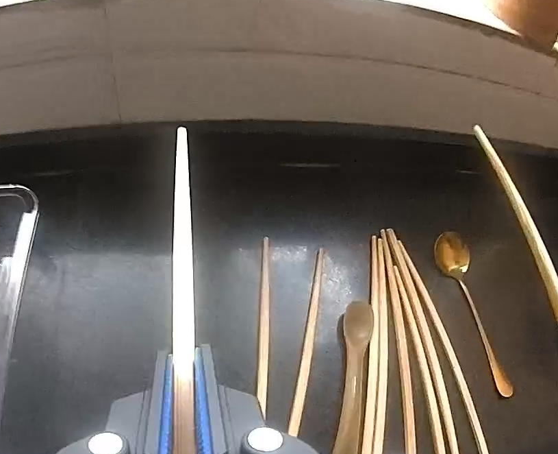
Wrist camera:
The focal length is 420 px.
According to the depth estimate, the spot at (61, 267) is 307 mm from the camera.
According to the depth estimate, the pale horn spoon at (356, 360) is 301 mm from the camera.
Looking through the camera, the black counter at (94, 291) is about 300 mm away.
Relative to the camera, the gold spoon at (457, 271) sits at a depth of 367 mm.
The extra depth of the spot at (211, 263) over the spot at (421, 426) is 52 mm.
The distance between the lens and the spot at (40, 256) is 308 mm.
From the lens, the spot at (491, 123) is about 437 mm away.
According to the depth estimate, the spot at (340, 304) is 334 mm from the camera.
